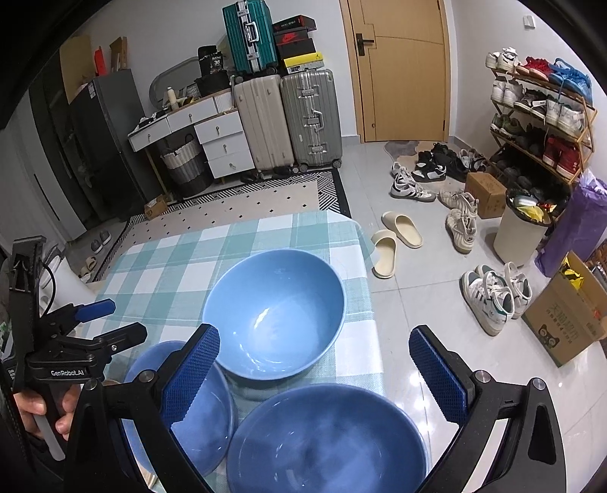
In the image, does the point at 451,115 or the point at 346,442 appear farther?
the point at 451,115

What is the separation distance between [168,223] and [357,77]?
7.029ft

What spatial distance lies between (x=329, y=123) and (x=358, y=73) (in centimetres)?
78.3

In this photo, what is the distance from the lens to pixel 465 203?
3.557 ft

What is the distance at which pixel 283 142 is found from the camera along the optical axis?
1.617 metres

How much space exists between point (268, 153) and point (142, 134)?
117.7 cm

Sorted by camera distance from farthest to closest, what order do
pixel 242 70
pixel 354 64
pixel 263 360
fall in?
pixel 354 64, pixel 242 70, pixel 263 360

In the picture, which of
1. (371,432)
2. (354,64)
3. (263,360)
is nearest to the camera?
(371,432)

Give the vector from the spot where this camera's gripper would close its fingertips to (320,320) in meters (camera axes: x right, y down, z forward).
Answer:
(0.008, 0.050, 0.202)

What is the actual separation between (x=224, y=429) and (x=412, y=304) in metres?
0.823

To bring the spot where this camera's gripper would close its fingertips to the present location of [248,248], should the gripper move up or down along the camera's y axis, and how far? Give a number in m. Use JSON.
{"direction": "up", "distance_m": 0.063}

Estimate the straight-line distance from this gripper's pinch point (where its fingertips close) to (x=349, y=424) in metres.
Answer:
0.176

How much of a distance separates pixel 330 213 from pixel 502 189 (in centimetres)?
125.7

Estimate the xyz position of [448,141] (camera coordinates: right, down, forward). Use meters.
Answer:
(1.507, -1.352, 2.046)

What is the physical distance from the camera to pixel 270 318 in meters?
0.358

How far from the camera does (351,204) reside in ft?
4.563

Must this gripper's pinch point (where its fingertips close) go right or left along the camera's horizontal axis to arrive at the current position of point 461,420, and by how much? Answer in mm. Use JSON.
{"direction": "right", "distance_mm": 50}

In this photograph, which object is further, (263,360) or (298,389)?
(263,360)

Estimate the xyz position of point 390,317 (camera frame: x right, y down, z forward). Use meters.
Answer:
(0.297, 0.221, 0.855)

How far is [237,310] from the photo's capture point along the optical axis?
0.323 m

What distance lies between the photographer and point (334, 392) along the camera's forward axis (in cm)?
20.1

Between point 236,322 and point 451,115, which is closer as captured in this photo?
point 236,322

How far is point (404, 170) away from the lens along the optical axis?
1.455 m

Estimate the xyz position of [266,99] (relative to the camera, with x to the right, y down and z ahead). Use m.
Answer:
(-0.346, -1.155, 1.337)

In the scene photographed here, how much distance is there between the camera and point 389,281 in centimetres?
96.9

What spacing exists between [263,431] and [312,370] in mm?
121

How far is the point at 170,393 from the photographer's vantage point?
62 mm
